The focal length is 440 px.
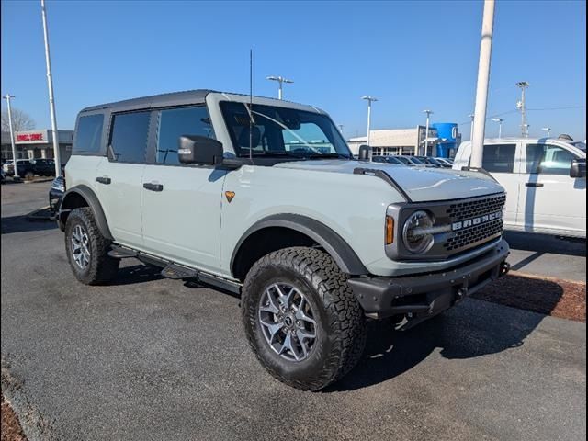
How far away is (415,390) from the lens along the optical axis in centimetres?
300

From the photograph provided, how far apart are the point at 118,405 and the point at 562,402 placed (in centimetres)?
285

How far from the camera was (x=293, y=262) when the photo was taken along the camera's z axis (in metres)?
2.89

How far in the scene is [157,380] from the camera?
3.07m

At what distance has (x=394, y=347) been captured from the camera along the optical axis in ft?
12.1

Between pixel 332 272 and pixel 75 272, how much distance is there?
150 inches

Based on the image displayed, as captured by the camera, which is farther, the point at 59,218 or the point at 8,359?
the point at 59,218

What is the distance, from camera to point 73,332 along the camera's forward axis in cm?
384

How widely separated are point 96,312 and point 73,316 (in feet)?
0.67

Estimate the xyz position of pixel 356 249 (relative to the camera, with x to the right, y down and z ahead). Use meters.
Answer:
(0.38, 0.18, 2.71)

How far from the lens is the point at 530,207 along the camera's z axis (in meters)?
7.21

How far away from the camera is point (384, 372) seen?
3250 millimetres

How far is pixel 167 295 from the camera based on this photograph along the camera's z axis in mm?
4949

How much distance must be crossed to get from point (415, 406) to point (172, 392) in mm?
1593

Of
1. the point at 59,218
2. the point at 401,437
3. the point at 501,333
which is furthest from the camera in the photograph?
the point at 59,218

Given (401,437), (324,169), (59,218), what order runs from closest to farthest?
1. (401,437)
2. (324,169)
3. (59,218)

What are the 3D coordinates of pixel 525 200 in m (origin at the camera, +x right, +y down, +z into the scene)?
(3.84, -0.33, 7.27)

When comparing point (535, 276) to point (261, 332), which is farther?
point (535, 276)

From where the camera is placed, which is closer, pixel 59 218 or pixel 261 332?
pixel 261 332

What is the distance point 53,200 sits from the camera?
8719mm

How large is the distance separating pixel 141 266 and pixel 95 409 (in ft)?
12.1

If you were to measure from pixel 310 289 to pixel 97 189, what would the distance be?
10.7 ft

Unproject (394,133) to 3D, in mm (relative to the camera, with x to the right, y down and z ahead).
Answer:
(12637, -10906, 55156)
